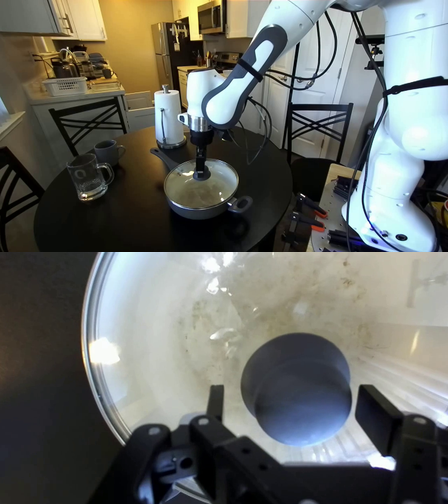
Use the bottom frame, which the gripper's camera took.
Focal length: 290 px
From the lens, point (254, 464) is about 88mm away.
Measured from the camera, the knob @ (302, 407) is 160mm away.
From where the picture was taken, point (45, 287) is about 257mm away.
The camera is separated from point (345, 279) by 232mm.
